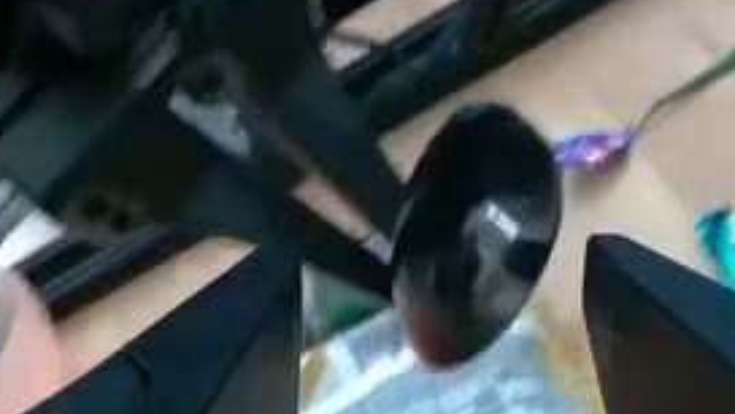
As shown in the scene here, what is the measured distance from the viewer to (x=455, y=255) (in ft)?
0.516

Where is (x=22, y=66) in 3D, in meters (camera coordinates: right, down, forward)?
(-0.064, -0.026, 0.160)

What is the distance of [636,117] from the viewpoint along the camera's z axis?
1.470ft

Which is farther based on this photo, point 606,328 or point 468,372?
point 468,372

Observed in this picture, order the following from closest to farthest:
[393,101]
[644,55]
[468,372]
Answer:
[468,372]
[644,55]
[393,101]

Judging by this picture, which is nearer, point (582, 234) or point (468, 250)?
point (468, 250)

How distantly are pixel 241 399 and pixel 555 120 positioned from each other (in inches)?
16.75

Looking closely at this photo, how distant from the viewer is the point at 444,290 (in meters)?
0.159

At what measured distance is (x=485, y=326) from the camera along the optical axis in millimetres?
161

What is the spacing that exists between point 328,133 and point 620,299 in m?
0.087

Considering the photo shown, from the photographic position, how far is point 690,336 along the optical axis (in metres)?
0.080

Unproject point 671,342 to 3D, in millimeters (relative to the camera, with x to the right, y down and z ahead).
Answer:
(29, 13, 84)

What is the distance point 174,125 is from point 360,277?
1.82 inches

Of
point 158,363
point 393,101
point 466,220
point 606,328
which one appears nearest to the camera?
point 158,363

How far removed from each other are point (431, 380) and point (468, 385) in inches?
0.59

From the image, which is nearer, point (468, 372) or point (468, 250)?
point (468, 250)

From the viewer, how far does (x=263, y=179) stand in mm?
169

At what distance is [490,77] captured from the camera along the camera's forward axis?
53.9 centimetres

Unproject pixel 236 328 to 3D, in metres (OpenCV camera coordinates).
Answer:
(-0.012, 0.011, 0.080)

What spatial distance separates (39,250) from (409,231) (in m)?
0.552

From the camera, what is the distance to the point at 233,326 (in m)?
0.081

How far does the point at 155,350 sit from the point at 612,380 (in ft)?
0.170

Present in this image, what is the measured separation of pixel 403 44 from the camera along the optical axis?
1.918ft
